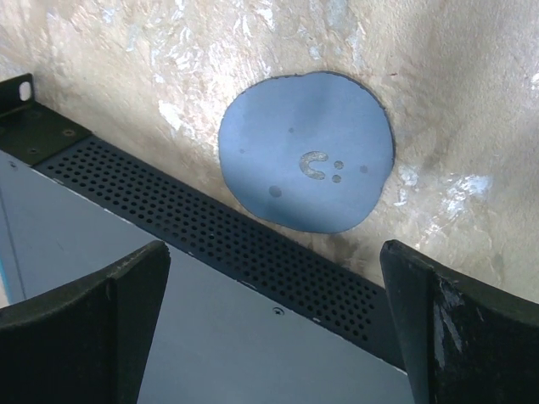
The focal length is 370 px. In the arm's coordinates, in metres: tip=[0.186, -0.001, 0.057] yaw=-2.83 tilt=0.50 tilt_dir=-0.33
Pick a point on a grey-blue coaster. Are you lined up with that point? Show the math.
Grey-blue coaster: pixel (307, 144)
Where the gripper would land: (311, 193)
Offset right in the picture ≈ -0.003 m
Offset up in the picture ≈ 0.026 m
Picture right, in the arm's axes = (cos(yaw), sin(yaw)) = (cos(-2.83), sin(-2.83)) = (-0.952, -0.307)
Picture up, in the arm's axes = (-sin(yaw), cos(yaw)) = (0.307, -0.952)
Move = offset right × picture right + offset up × picture up = -0.003 × (-0.952, -0.307) + 0.026 × (0.307, -0.952) = (0.011, -0.024) m
Goal = tip + move = (0.186, -0.001) + (0.011, -0.024) = (0.197, -0.025) m
Length of the move = √(0.011² + (-0.024)²) = 0.026 m
Lined up (within 0.02 m)? 0.026 ≥ 0.02, so no
